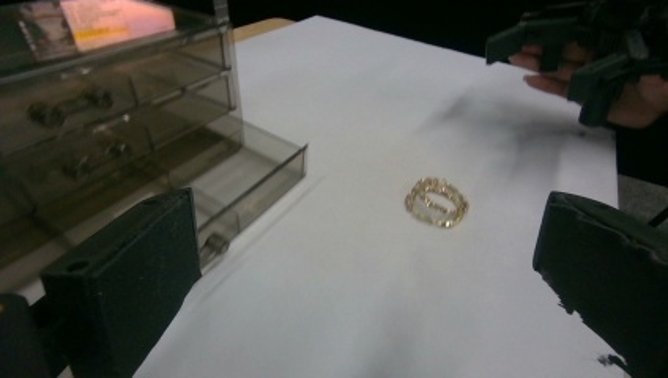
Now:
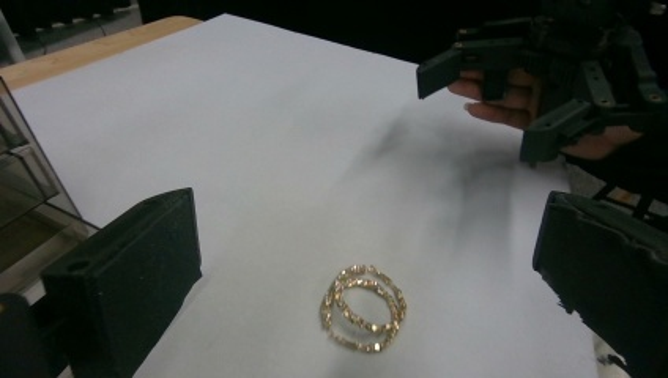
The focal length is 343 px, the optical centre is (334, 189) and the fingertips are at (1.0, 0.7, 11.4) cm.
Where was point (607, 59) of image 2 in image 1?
[648, 31]
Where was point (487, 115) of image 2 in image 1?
[543, 86]
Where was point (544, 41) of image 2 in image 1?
[595, 16]
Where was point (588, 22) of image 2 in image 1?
[633, 2]
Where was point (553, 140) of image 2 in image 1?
[595, 85]
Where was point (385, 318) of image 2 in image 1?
[453, 208]
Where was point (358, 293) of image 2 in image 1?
[434, 194]
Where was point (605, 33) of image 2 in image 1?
[646, 9]
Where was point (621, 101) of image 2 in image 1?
[654, 55]
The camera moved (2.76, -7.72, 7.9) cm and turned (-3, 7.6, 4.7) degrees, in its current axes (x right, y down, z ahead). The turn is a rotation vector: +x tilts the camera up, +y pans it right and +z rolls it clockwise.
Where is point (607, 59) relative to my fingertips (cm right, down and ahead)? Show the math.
Match in image 1: (648, 31)
Lens distortion: small
With the camera's turn undone = (648, 31) rotated by (3, -7.6, -4.7) degrees = (567, 4)
Disparity in y = 4 - 59 = -55 px
Pixels from centre = 4 - 189 = -185 px
Depth = (focal length · move down - pixels from centre · move ahead) / disparity = (343 · (-7.72) - (-185) · 7.9) / (-55) = (-2647.96 - (-1461.5)) / (-55) = -1186.46 / (-55) = 21.6 cm
Right of the camera ≈ 17.4 cm
Down from the camera ≈ -8.3 cm
From the fingertips = (right, down, depth) - fingertips = (17.4, -8.3, 21.6) - (1.0, 0.7, 11.4) = (16.4, -9.0, 10.2) cm
Between the fingers? no
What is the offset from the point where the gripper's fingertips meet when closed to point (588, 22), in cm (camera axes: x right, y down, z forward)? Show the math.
Match in image 1: (633, 2)
Lens distortion: small
With the camera's turn undone = (633, 2) rotated by (3, -7.6, -4.7) degrees = (553, -23)
Disparity in y = -23 - 22 = -45 px
Pixels from centre = -23 - 189 = -212 px
Depth = (focal length · move down - pixels from centre · move ahead) / disparity = (343 · (-7.72) - (-212) · 7.9) / (-45) = (-2647.96 - (-1674.8)) / (-45) = -973.16 / (-45) = 21.6 cm
Right of the camera ≈ 16.2 cm
Down from the camera ≈ -10.6 cm
From the fingertips = (right, down, depth) - fingertips = (16.2, -10.6, 21.6) - (1.0, 0.7, 11.4) = (15.2, -11.3, 10.2) cm
Between the fingers? no
